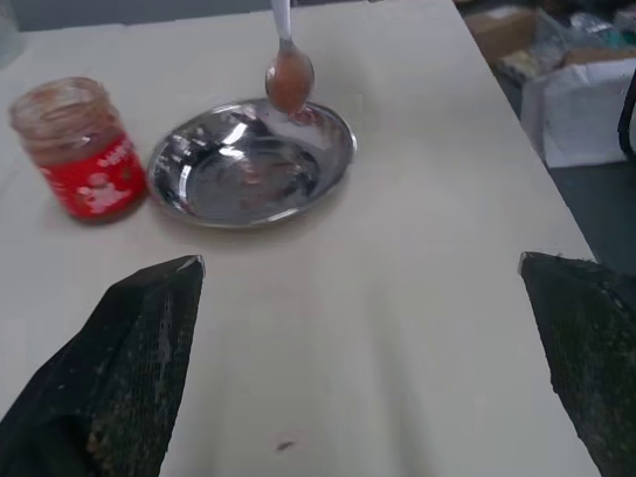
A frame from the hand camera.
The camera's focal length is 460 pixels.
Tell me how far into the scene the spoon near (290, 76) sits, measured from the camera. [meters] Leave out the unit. 0.285
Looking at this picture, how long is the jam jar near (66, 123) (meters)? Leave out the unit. 0.095
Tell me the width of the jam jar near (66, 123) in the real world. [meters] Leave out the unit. 0.057
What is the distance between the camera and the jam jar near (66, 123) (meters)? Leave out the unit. 0.280
